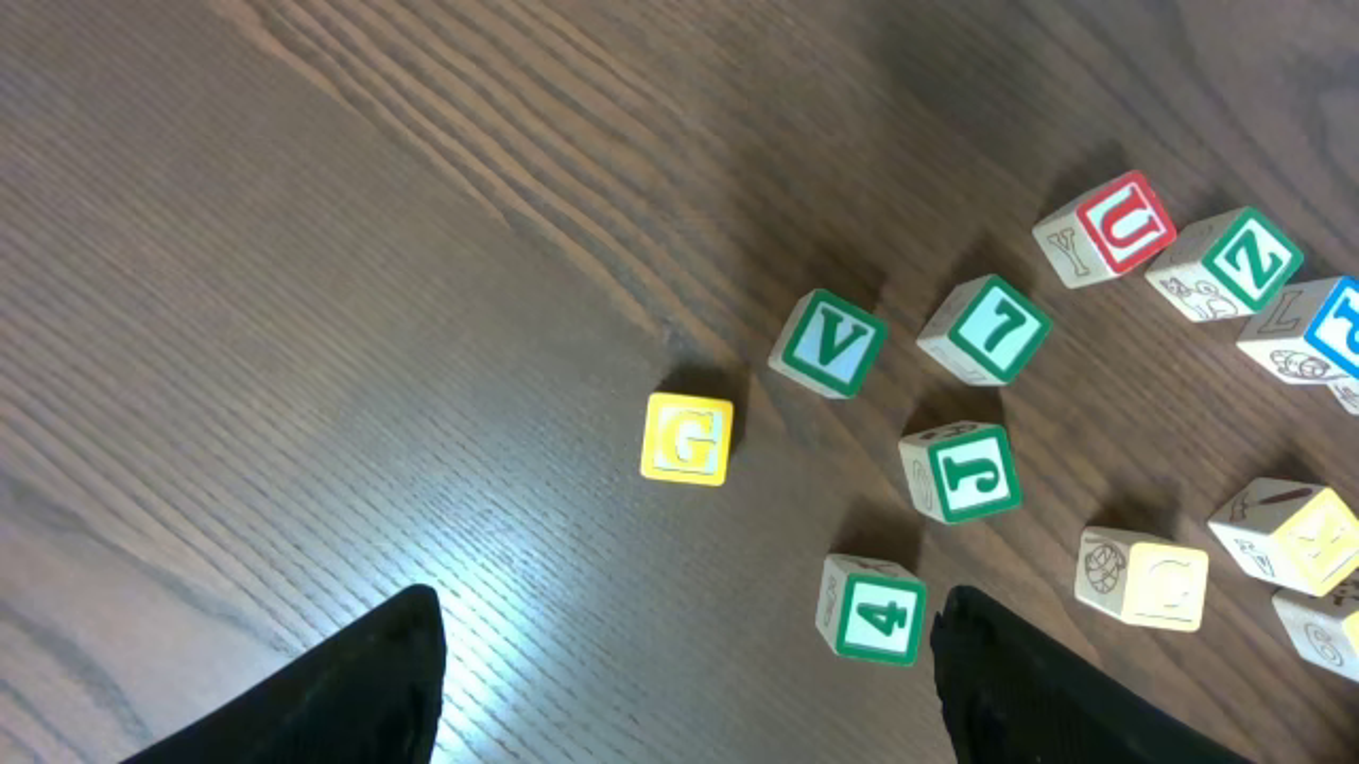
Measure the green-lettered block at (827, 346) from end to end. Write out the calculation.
Actual span ≈ 3.3 cm
Endpoints: (807, 387), (849, 303)
Apparent span = √((849 - 807)² + (387 - 303)²) = 94 px
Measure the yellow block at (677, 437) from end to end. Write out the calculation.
Actual span ≈ 2.9 cm
Endpoints: (646, 434), (728, 444)
Apparent span = √((728 - 646)² + (444 - 434)²) = 83 px
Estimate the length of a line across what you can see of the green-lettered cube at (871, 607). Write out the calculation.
Actual span ≈ 3.5 cm
Endpoints: (863, 657), (879, 561)
Apparent span = √((879 - 863)² + (657 - 561)²) = 97 px
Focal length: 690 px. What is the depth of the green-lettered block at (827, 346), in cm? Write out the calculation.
Depth = focal length · actual span / apparent span = 690 · 3.3 / 94 = 24.2 cm
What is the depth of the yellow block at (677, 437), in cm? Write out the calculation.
Depth = focal length · actual span / apparent span = 690 · 2.9 / 83 = 24.1 cm
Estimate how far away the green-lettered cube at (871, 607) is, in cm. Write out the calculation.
Depth = focal length · actual span / apparent span = 690 · 3.5 / 97 = 24.9 cm
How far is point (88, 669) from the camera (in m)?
0.264
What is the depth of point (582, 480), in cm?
27.3
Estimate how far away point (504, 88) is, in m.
0.274
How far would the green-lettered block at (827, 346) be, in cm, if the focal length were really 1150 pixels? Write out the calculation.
Depth = focal length · actual span / apparent span = 1150 · 3.3 / 94 = 40.4 cm
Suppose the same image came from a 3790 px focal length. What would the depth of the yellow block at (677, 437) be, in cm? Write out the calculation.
Depth = focal length · actual span / apparent span = 3790 · 2.9 / 83 = 132.4 cm
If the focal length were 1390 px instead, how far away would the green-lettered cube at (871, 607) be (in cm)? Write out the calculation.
Depth = focal length · actual span / apparent span = 1390 · 3.5 / 97 = 50.2 cm
